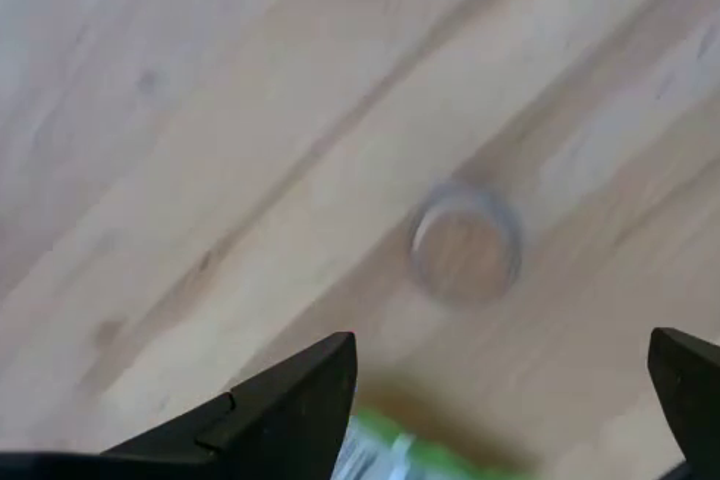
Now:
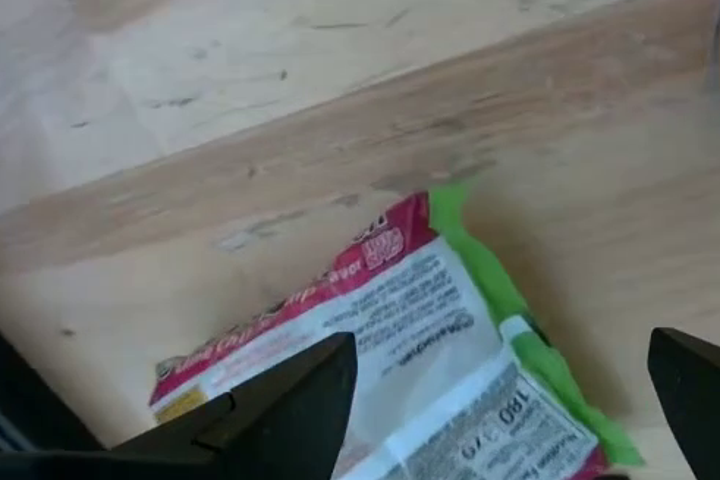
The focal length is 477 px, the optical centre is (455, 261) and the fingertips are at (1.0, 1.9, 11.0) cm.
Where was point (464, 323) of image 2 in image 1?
[370, 460]
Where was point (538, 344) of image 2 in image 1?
[424, 444]
